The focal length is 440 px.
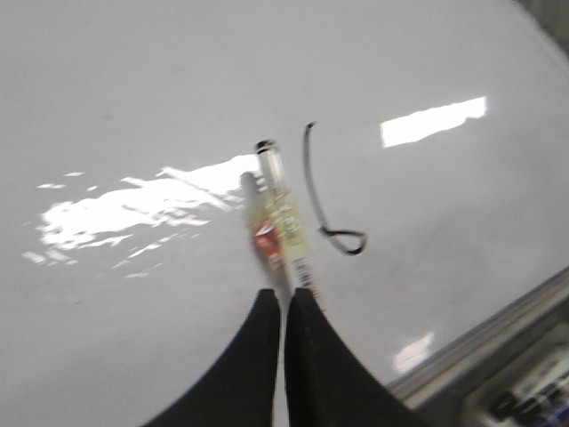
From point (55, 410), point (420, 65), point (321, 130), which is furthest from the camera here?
point (420, 65)

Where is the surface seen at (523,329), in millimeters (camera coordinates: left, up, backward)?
(-165, -93, -306)

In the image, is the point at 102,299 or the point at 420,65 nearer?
the point at 102,299

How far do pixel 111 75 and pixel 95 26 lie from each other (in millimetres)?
39

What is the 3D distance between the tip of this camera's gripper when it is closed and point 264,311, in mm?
21

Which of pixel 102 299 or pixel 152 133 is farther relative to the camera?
pixel 152 133

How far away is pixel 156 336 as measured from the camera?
0.22m

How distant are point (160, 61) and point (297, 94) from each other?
101 mm

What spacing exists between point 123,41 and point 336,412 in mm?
291

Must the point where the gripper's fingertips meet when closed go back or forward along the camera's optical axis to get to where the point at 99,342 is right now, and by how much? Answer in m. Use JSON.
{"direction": "forward", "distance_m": 0.098}

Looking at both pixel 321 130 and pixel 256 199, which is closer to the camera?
pixel 256 199

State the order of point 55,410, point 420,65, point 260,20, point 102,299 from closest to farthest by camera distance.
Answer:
point 55,410 < point 102,299 < point 260,20 < point 420,65

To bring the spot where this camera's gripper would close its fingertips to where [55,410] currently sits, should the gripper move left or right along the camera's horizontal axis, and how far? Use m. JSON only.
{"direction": "left", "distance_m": 0.102}

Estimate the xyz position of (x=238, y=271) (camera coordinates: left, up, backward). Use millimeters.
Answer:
(27, -44, -254)

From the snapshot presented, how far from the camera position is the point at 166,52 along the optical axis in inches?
12.01

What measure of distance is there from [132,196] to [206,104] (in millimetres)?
85

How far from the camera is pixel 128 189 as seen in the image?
0.25 meters

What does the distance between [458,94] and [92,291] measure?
35.5cm

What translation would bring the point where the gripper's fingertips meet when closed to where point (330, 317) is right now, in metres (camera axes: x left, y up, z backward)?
(-0.027, -0.039, -0.145)

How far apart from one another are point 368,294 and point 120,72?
8.38 inches

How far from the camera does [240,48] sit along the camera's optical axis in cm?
33.4

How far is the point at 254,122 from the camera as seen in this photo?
12.07 inches

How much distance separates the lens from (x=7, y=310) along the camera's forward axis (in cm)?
20.7

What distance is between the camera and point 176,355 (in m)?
0.22

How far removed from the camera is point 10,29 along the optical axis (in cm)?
26.6

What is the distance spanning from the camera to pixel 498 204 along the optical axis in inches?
14.33

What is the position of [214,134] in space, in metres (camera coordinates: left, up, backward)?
(0.047, 0.040, -0.290)
